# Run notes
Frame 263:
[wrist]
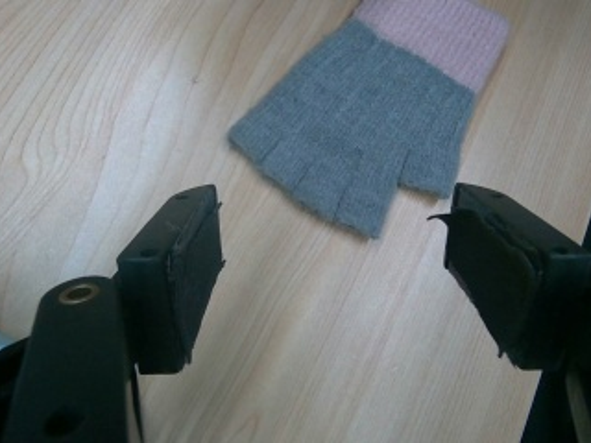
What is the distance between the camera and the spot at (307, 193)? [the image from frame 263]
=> approx. 20.8 centimeters
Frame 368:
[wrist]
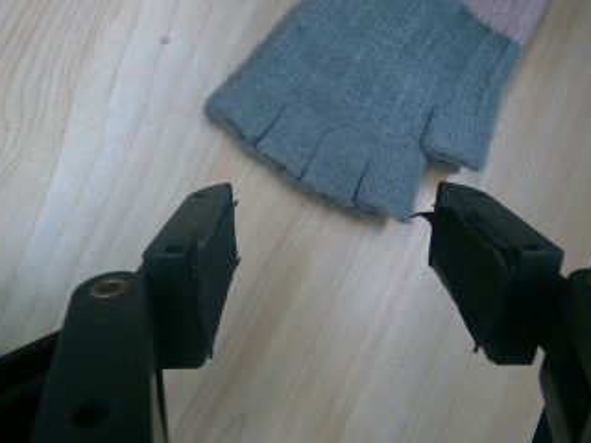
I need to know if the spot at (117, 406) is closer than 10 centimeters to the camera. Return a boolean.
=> true
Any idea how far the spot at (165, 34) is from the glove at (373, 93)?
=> approx. 10.3 centimeters
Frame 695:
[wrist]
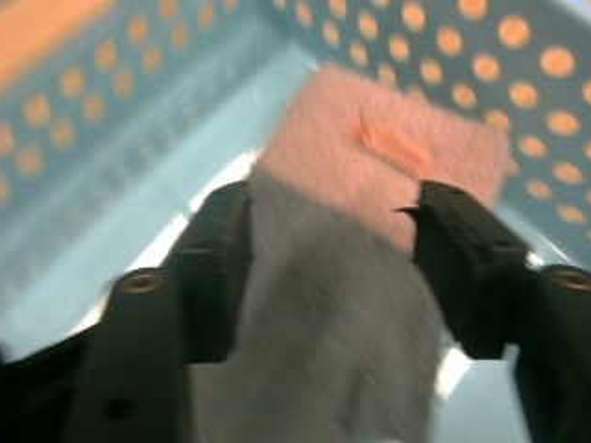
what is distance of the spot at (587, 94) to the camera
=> approx. 11.2 centimeters
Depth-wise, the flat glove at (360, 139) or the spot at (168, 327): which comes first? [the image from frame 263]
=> the spot at (168, 327)
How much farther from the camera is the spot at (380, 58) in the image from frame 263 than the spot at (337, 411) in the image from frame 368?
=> 5.8 centimeters
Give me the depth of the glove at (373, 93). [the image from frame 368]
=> approx. 19.4 centimeters
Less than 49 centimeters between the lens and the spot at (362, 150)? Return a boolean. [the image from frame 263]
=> true
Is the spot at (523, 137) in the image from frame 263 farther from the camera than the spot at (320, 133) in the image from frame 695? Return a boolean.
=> true
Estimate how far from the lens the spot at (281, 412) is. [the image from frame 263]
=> approx. 18.7 centimeters
